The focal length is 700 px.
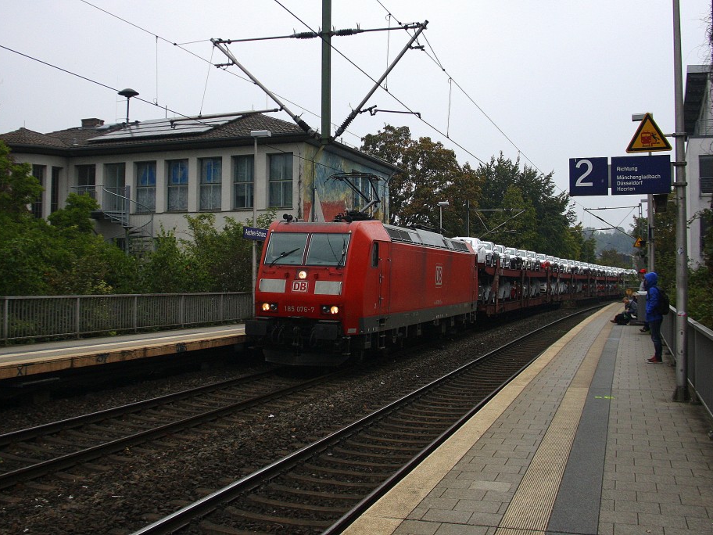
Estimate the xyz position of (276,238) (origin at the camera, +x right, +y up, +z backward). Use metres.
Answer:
(-1.65, 0.59, -14.42)

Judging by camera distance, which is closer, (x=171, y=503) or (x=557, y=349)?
(x=171, y=503)

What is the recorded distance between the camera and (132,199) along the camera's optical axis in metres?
35.0

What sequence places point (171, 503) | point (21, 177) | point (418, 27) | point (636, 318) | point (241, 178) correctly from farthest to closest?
point (241, 178)
point (636, 318)
point (21, 177)
point (418, 27)
point (171, 503)

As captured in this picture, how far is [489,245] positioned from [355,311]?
14.2m

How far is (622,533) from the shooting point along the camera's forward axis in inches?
184

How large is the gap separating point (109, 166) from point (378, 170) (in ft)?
48.3

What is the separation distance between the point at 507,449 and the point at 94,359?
723 centimetres

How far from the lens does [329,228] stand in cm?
1396

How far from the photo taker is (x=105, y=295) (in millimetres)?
16893

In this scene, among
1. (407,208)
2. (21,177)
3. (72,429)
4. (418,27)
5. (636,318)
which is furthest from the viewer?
(407,208)

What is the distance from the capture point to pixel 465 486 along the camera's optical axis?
5.79m

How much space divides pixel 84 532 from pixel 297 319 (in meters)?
8.39

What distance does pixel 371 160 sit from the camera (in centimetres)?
3878

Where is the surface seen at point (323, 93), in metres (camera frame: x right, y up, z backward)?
(-0.79, 4.14, -16.68)

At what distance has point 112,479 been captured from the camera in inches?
266

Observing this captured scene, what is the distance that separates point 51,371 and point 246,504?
5.77 meters

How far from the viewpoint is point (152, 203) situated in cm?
3490

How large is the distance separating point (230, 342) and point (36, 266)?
5.59 m

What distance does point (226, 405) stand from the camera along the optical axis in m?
10.5

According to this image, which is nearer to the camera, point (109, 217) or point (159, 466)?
point (159, 466)

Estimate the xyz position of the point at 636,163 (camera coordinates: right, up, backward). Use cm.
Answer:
(435, 161, -1085)

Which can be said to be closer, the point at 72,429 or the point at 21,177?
the point at 72,429
